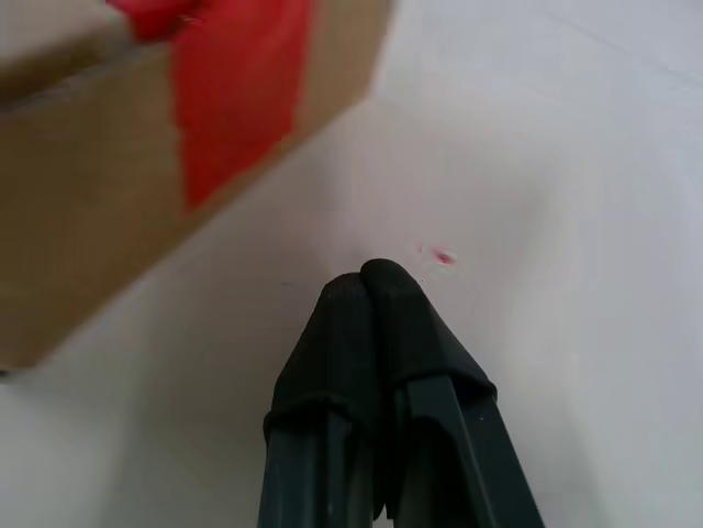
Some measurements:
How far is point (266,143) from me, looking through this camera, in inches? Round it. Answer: Roughly 5 inches
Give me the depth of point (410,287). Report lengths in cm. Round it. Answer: Roughly 8 centimeters
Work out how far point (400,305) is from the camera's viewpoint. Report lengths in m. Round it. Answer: Roughly 0.07 meters
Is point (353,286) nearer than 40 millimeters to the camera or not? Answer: No
